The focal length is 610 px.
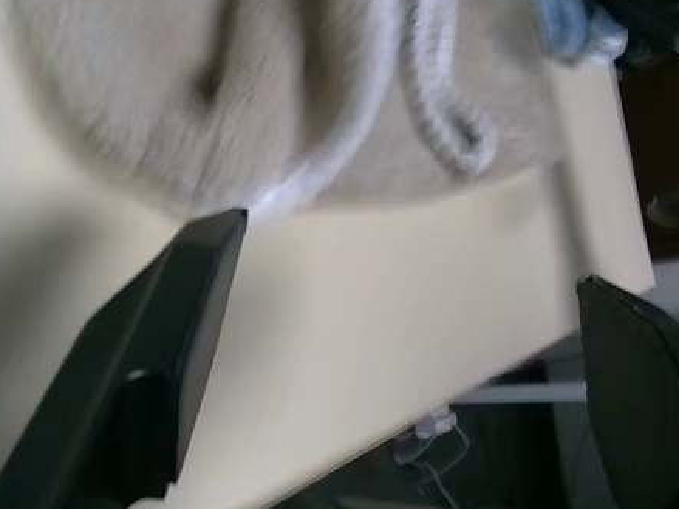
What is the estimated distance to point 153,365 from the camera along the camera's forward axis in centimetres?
7.8

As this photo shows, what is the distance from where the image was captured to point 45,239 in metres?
0.149

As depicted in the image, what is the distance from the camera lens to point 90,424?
0.070 m

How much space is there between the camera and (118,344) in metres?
0.081

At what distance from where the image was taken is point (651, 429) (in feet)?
0.305

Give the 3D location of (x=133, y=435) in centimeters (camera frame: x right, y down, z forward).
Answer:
(-2.6, 2.3, 8.2)

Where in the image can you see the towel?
[212,40]

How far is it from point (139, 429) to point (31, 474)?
1.8 centimetres

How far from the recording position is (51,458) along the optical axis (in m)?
0.066

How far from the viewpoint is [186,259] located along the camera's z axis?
3.88 inches

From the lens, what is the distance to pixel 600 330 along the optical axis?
0.368 ft

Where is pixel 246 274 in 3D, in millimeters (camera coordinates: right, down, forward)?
(-28, 6, 190)

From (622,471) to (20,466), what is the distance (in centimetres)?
8.8

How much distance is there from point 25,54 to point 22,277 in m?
0.055
